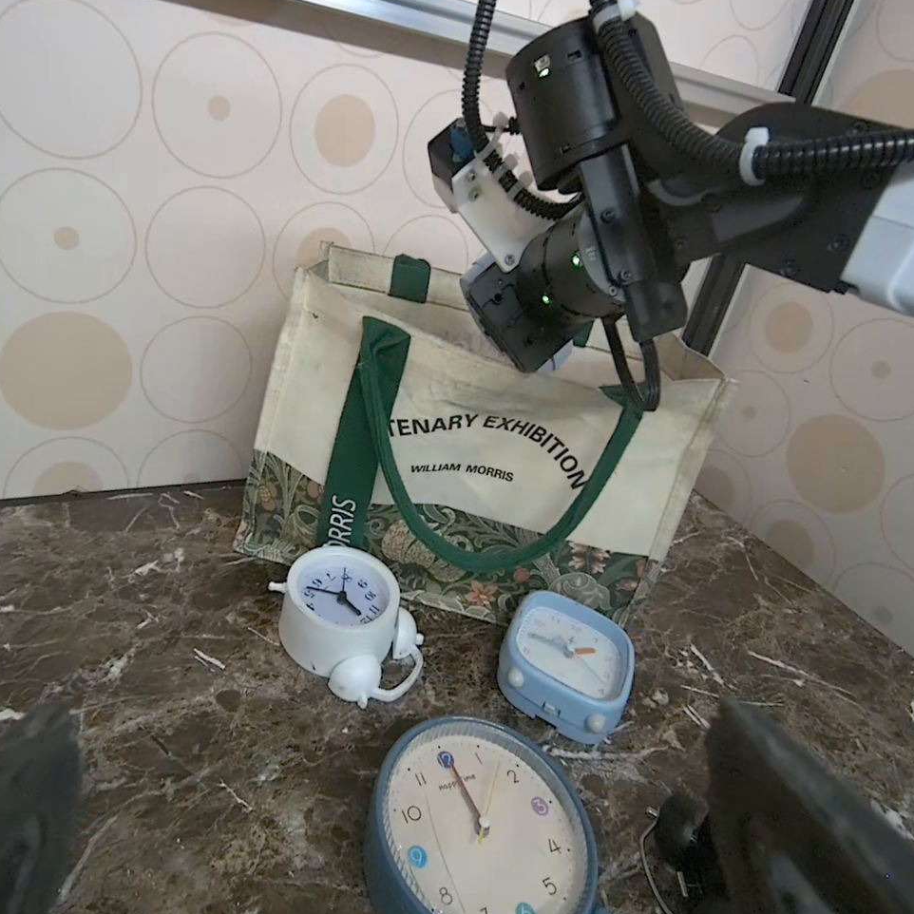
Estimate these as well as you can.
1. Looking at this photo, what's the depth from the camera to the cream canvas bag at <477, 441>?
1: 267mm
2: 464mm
2
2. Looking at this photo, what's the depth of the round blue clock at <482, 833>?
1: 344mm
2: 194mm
1
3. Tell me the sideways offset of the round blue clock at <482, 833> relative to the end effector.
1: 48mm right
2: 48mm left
1
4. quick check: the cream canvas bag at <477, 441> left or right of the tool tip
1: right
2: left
1
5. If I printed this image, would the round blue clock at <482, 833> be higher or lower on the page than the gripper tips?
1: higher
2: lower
2
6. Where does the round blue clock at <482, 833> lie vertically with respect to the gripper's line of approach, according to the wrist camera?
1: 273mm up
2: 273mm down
2
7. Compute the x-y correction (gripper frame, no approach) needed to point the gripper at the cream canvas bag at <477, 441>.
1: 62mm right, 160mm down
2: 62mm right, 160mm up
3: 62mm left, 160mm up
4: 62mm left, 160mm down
1
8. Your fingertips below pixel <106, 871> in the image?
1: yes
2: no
2
